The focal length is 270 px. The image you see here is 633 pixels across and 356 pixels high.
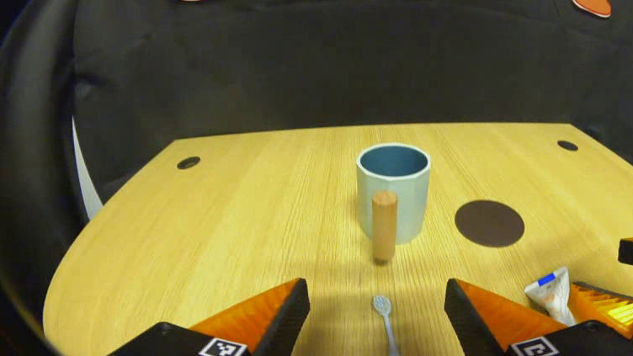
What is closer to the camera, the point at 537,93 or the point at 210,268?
the point at 210,268

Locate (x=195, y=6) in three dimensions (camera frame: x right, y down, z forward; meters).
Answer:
(-0.288, -0.399, 0.421)

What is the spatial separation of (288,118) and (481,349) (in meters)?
0.600

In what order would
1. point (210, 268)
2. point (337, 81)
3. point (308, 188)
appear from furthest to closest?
point (337, 81), point (308, 188), point (210, 268)

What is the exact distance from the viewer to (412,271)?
9.22 inches

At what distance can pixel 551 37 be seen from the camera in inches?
12.97

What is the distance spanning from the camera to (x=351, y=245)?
279 mm

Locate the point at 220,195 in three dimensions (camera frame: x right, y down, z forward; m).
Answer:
(-0.150, 0.031, 0.398)

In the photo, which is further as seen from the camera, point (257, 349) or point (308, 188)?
point (308, 188)

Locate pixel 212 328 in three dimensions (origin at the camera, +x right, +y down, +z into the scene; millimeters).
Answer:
(-46, 68, 87)

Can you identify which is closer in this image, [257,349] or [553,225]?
[257,349]

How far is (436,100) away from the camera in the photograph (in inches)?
20.77

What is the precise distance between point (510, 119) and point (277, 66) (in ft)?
1.876

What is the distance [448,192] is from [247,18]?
521mm

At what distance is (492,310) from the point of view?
8.4 centimetres

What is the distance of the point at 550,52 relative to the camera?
356 millimetres

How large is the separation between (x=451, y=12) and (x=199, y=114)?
625 mm

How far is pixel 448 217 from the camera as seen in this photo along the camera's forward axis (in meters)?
0.291

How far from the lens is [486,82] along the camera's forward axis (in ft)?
1.552

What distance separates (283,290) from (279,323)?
3.2 centimetres

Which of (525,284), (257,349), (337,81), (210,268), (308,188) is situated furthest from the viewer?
(337,81)

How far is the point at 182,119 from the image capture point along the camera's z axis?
632mm

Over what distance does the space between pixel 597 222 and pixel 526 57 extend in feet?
1.453
